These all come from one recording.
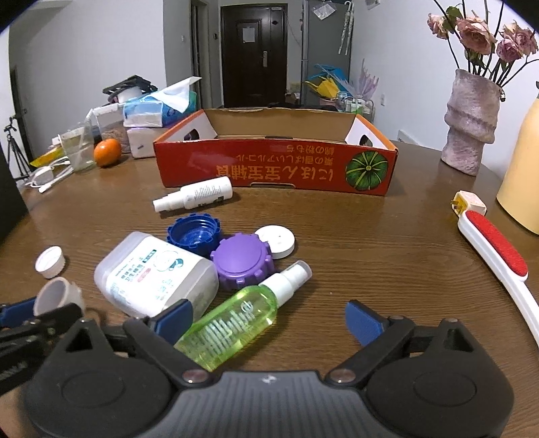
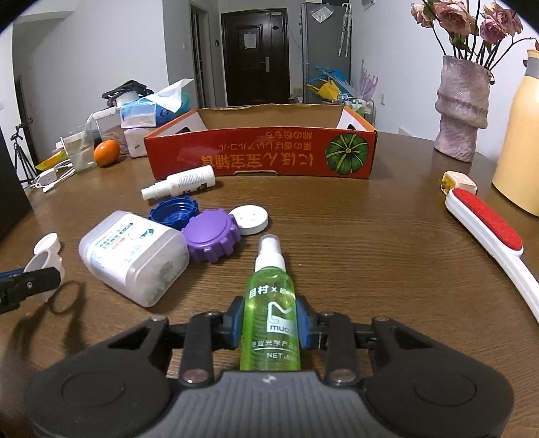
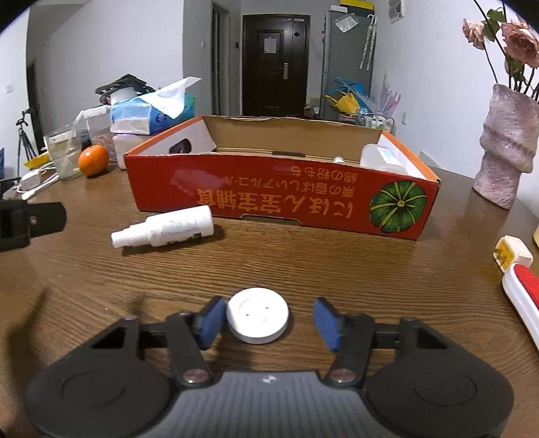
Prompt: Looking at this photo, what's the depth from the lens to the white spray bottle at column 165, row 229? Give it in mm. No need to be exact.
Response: 208mm

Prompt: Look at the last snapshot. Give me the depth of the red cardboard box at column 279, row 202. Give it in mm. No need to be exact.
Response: 239mm

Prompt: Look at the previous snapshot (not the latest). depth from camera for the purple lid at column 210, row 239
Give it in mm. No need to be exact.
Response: 202mm

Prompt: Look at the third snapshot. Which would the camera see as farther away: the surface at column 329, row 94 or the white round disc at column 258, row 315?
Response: The surface at column 329, row 94

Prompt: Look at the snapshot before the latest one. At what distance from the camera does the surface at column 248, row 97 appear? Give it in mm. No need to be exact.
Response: 4101mm

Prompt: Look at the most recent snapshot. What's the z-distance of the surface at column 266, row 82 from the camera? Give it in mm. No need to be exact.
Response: 3857mm

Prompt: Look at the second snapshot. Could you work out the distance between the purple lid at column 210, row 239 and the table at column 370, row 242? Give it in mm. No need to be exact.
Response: 147mm

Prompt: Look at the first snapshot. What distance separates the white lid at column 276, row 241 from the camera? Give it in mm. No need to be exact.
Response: 240mm

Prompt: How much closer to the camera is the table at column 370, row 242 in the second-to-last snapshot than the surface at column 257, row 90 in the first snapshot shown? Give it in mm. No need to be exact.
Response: 3766mm

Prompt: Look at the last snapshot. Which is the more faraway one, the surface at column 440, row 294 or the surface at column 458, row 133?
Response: The surface at column 458, row 133

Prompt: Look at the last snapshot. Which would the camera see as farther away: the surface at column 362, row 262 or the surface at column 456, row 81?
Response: The surface at column 456, row 81

